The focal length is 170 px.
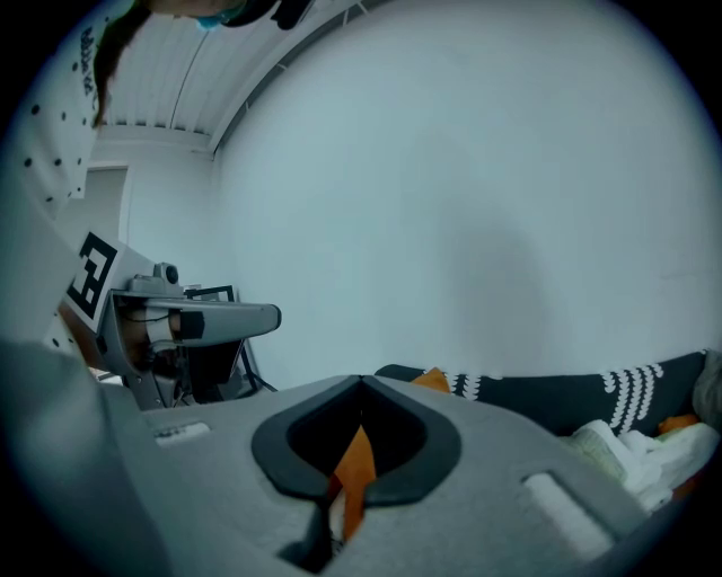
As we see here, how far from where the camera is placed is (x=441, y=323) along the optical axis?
472mm

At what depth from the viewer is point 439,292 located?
46.5 centimetres

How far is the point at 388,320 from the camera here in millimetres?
565

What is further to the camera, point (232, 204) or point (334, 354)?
point (232, 204)

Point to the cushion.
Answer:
(355, 468)

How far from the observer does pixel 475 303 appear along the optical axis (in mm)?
414

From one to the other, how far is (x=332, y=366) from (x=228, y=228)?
4.854ft

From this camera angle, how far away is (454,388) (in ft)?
1.350

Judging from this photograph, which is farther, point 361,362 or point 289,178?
point 289,178

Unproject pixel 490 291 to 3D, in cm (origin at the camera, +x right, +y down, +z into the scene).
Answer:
(33.5, 0.5, 39.0)

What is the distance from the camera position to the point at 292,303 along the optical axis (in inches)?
32.86

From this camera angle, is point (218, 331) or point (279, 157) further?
point (279, 157)

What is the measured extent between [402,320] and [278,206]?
84.6 cm

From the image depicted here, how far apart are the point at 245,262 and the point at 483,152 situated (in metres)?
1.422

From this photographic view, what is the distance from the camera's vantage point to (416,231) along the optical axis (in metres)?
0.473

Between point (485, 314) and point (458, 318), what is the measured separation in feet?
0.248

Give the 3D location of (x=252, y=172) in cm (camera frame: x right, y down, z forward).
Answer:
(-78.8, -82.5, 93.4)

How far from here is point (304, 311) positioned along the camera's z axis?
796mm
